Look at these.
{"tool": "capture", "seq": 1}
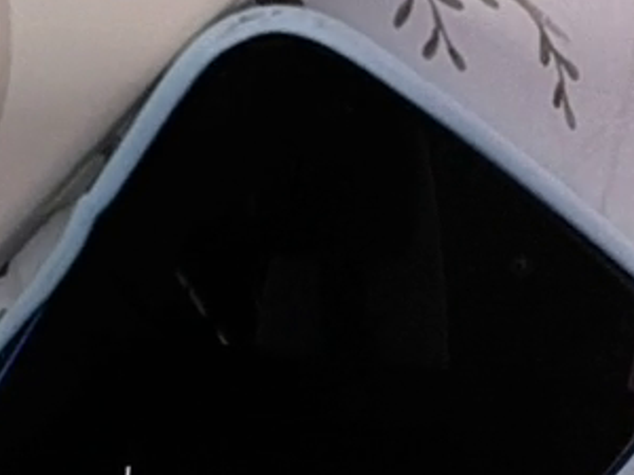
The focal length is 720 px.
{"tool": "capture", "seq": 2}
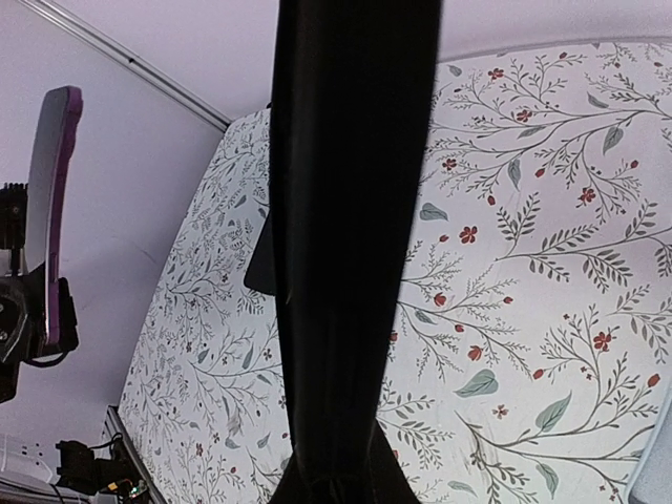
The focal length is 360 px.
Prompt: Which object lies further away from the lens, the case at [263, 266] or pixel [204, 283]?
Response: pixel [204, 283]

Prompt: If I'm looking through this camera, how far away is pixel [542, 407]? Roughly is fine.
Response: 20 cm

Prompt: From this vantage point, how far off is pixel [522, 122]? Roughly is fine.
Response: 29 cm

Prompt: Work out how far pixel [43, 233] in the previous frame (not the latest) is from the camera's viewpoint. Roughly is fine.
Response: 9 cm

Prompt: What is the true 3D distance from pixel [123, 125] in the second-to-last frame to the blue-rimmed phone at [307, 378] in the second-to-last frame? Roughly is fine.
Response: 4 cm

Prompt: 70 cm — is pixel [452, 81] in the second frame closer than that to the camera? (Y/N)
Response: Y

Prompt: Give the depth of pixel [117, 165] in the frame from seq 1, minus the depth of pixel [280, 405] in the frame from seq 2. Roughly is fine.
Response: -27 cm

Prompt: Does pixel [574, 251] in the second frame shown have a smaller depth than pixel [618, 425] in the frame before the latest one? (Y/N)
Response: N

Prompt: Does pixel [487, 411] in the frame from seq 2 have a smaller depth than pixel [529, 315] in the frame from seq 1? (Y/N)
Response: N

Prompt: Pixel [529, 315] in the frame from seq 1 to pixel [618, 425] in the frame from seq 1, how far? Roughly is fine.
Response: 2 cm

